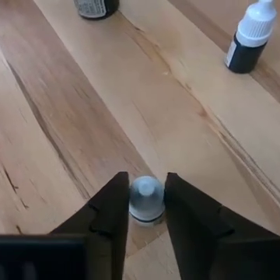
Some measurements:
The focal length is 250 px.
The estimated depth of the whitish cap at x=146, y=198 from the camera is 99 mm.
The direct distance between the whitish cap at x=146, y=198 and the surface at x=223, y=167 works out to 64 mm.
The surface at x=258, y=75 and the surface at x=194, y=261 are 137 mm apart.
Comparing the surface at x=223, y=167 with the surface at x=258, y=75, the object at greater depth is the surface at x=258, y=75.
